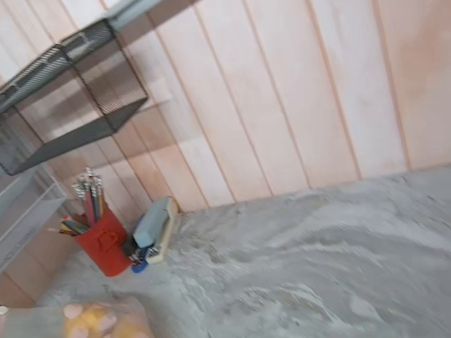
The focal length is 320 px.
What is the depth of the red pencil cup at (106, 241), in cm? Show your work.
Physical size ≈ 10.8 cm
Edges: (93, 226), (128, 266)
Size in the image = √((128 − 93)² + (266 − 226)²) = 53 px
Distance from the camera = focal length × physical size / size in the image = 320 × 10.8 / 53 = 65.2 cm
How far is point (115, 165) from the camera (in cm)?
76.0
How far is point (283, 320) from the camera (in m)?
0.41
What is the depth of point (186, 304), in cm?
52.3
